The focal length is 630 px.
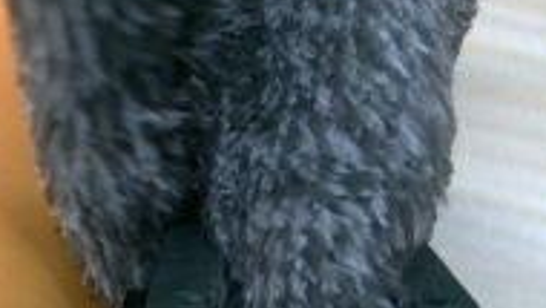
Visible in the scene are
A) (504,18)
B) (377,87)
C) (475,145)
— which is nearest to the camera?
(377,87)

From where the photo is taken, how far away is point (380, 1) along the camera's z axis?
0.084 metres

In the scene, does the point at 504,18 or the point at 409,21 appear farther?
the point at 504,18

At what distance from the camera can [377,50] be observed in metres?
0.082

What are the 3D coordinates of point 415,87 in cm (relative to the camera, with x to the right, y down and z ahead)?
(1.8, -0.8, 8.2)

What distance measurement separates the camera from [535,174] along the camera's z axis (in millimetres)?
172

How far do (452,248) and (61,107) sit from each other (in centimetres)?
11.2

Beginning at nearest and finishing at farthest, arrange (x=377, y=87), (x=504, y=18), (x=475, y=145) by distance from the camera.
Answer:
1. (x=377, y=87)
2. (x=475, y=145)
3. (x=504, y=18)

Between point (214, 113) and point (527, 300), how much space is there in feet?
0.341

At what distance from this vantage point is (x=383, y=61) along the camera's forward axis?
3.22 inches

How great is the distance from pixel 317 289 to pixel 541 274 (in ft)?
0.345

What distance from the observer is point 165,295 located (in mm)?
72

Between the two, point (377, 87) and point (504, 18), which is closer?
point (377, 87)

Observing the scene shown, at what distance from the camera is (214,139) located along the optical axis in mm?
88

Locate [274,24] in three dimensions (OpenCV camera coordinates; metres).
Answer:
(0.000, -0.017, 0.086)

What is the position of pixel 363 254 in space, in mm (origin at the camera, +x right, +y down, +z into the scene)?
(11, 12, 75)

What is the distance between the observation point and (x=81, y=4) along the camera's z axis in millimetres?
79

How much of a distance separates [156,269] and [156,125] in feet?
0.069

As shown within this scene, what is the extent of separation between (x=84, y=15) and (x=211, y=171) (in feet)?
0.086

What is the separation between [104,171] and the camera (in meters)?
0.088

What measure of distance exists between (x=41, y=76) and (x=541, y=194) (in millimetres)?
135

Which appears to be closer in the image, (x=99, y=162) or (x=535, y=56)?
(x=99, y=162)

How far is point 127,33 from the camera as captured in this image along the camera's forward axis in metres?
0.083
